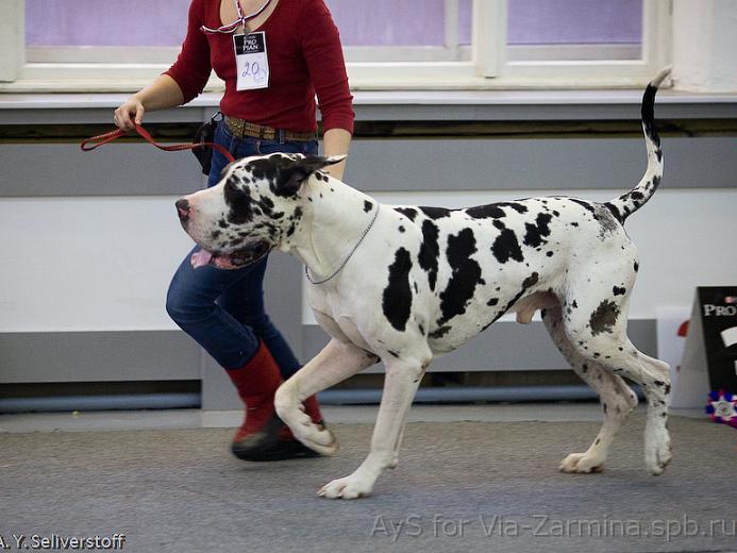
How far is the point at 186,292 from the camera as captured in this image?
785 cm

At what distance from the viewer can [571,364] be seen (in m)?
8.35

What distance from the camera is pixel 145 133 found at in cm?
771

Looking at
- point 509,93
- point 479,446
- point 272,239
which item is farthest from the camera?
point 509,93

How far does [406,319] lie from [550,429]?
2.74 meters

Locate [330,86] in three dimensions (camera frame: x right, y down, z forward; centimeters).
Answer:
(-13, -65, 751)

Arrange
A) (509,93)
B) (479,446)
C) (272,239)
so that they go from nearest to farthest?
(272,239) < (479,446) < (509,93)

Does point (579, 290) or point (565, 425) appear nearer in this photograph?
point (579, 290)

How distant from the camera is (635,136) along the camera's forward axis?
10.8 metres

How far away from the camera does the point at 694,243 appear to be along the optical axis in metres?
11.0

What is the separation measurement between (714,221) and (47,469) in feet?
13.3

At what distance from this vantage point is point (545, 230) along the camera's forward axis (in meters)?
7.62

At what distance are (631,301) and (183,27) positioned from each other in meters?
2.60

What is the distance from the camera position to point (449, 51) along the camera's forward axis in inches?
439

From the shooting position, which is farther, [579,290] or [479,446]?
[479,446]

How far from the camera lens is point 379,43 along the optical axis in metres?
11.1

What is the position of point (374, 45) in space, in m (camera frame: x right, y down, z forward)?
(0.03, -1.17, 11.08)

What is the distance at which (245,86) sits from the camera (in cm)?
766

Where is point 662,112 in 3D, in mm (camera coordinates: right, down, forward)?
(1437, -804, 10723)

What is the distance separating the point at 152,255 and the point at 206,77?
218 cm

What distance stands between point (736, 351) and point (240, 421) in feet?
7.58

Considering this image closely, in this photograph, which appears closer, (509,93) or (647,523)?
(647,523)

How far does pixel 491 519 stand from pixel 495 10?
424 centimetres
